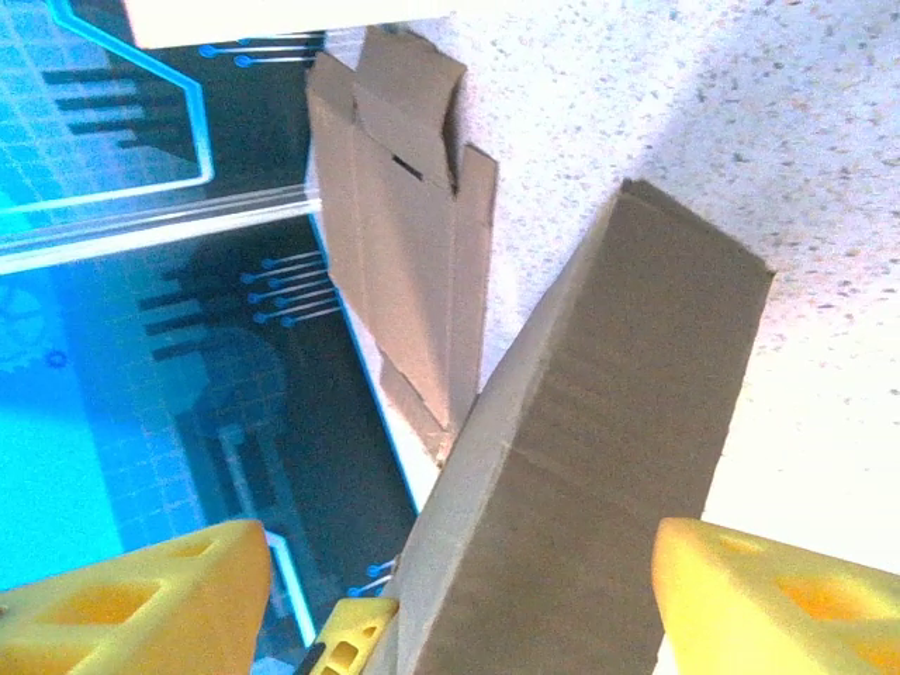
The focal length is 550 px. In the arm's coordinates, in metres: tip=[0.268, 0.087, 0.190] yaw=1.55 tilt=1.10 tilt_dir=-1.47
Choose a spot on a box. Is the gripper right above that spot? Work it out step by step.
Box: pixel (603, 464)
Going straight down, the gripper lands: right of the picture
Gap right in the picture ≈ -0.018 m
Gap up in the picture ≈ -0.019 m
Picture right, in the arm's axes = (cos(yaw), sin(yaw)) = (cos(1.55), sin(1.55)) = (0.021, 1.000)
Picture up, in the arm's axes = (-sin(yaw), cos(yaw)) = (-1.000, 0.021)
Move = gap right × picture right + gap up × picture up = -0.018 × (0.021, 1.000) + (-0.019) × (-1.000, 0.021) = (0.019, -0.018) m
New position = tip + move = (0.268, 0.087) + (0.019, -0.018) = (0.287, 0.069) m
Length of the move = √(0.019² + (-0.018)²) = 0.026 m
Lined up (within 0.02 m)? 0.026 ≥ 0.02, so no
